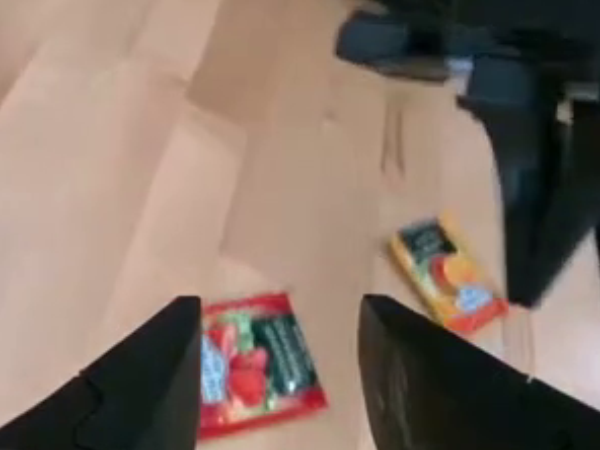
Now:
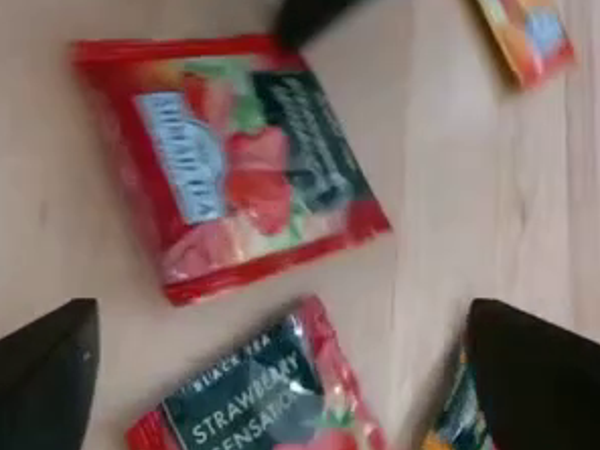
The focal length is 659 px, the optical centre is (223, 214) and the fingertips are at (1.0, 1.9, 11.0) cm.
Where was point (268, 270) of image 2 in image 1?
[247, 428]
